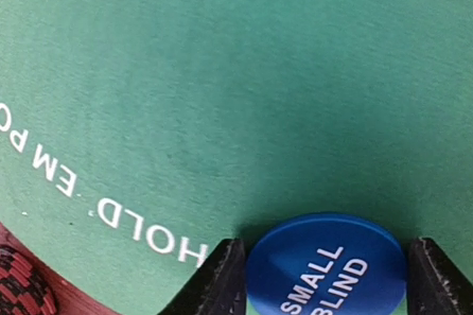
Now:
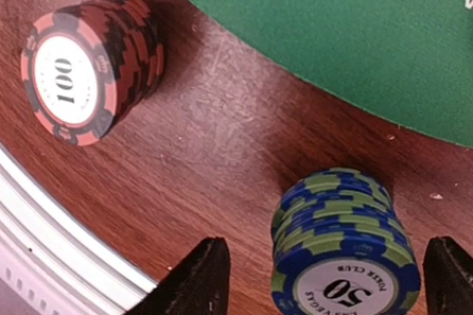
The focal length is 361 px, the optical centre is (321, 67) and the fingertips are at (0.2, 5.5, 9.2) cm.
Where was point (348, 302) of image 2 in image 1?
out of view
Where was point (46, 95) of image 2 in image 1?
out of view
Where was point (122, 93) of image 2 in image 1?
out of view
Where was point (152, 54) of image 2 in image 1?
[41, 304]
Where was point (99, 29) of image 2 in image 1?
out of view
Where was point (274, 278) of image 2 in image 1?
out of view
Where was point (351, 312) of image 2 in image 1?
out of view
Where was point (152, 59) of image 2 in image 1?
[43, 308]
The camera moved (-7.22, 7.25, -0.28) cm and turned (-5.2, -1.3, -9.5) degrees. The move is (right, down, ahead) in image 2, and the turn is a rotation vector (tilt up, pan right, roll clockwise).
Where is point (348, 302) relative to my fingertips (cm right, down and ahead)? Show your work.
In image 1: out of view, so can't triangulate
Estimated depth ~ 8.1 cm
Right of the camera ~ 0.7 cm
Down from the camera ~ 6.2 cm
Offset = (right, down, depth) - fingertips = (0.7, 6.2, 8.1) - (0.2, 5.5, 9.2) = (0.5, 0.7, -1.1) cm
Would closing now pinch that exact spot? yes
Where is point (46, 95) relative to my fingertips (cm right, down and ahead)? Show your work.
In image 1: out of view, so can't triangulate
Estimated depth ~ 8.6 cm
Right of the camera ~ -8.2 cm
Down from the camera ~ 0.8 cm
Offset = (right, down, depth) - fingertips = (-8.2, 0.8, 8.6) - (0.2, 5.5, 9.2) = (-8.4, -4.7, -0.6) cm
Would closing now pinch that exact spot? no
